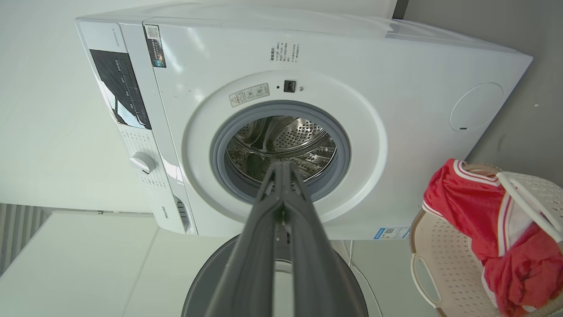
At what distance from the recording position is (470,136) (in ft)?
1.58

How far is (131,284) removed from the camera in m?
1.17

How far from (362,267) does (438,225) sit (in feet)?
2.48

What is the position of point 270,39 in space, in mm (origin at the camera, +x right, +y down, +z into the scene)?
(-13, -188, 349)

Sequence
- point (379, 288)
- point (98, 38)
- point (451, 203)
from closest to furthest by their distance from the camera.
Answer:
point (98, 38), point (451, 203), point (379, 288)

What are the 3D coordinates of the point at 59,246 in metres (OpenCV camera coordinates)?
(-1.429, 0.588, 1.351)

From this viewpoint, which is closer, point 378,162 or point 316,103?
point 316,103

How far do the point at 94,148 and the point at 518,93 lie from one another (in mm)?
1807

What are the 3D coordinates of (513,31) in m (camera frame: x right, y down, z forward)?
(0.510, -0.270, 0.438)

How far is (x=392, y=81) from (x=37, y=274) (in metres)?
1.98

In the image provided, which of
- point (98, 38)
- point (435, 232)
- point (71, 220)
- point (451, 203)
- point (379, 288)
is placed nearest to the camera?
point (98, 38)

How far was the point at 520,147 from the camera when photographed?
428 mm

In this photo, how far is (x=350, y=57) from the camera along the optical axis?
0.37m

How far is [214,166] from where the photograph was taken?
54.2cm

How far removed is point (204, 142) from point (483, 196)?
580 millimetres

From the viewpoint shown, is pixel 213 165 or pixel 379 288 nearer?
pixel 213 165

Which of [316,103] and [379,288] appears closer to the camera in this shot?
[316,103]

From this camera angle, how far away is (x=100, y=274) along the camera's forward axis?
121.7cm

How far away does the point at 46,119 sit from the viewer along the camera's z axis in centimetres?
112.5

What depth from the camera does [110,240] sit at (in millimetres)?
1406

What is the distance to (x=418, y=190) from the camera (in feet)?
1.92

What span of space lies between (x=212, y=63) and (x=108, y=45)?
18.2 cm

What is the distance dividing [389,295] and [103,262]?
5.150 ft
